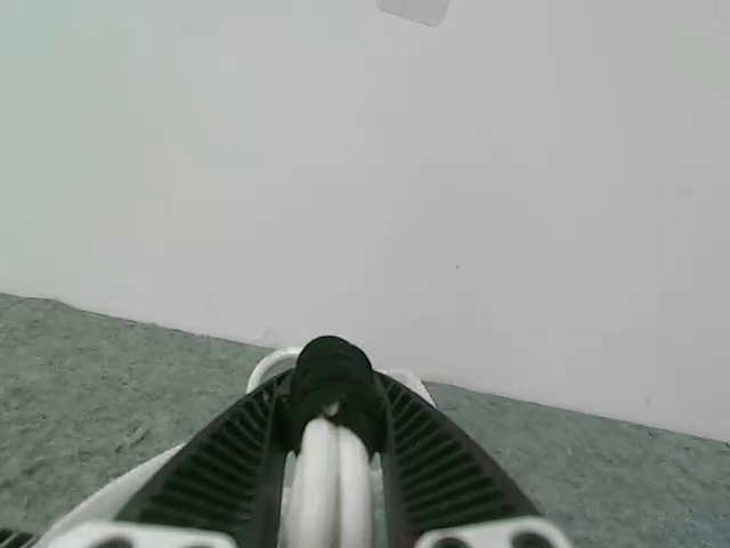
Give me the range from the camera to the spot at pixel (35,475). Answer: Approx. 14in
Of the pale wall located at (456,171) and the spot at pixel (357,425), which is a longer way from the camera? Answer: The pale wall located at (456,171)
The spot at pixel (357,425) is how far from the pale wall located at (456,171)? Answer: Approx. 15in
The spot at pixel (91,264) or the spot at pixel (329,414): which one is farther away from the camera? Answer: The spot at pixel (91,264)
